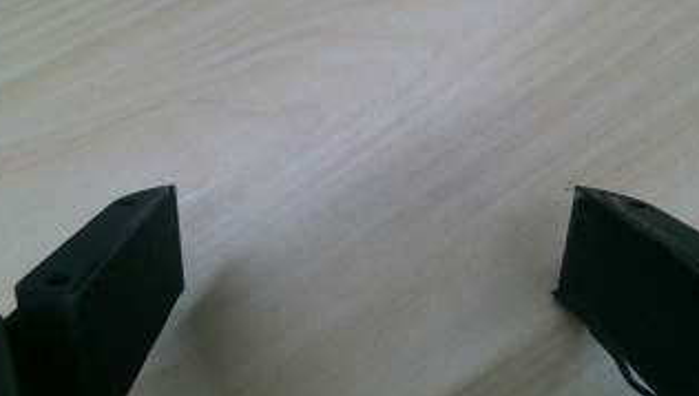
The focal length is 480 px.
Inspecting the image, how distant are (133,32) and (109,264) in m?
0.096

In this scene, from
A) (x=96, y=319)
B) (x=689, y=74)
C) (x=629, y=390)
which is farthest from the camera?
(x=689, y=74)

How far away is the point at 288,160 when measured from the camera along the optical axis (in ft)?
0.391

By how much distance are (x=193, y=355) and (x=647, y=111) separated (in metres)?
0.122

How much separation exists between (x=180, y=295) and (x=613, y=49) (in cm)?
12.5

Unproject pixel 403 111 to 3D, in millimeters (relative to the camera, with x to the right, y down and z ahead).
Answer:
(14, -22, 123)

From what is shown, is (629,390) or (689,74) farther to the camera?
(689,74)

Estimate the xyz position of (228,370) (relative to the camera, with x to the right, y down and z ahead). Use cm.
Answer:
(-2.6, 3.7, 10.2)

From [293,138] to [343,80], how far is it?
2.1 centimetres

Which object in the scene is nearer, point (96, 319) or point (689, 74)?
point (96, 319)

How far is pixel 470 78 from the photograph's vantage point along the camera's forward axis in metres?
0.126

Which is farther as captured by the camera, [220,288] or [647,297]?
[220,288]

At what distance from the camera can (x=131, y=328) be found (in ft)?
0.247

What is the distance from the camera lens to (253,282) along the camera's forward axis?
0.108 m

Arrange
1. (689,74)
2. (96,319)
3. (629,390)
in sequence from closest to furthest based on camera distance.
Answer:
(96,319) < (629,390) < (689,74)

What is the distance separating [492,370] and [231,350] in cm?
5.5

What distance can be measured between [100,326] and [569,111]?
112 mm

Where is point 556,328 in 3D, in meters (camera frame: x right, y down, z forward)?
(0.044, 0.028, 0.104)

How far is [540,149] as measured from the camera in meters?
0.118

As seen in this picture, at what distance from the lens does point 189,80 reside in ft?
0.428

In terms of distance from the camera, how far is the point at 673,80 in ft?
0.404

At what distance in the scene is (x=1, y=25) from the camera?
142 mm

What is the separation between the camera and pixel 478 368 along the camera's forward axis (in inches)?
3.98
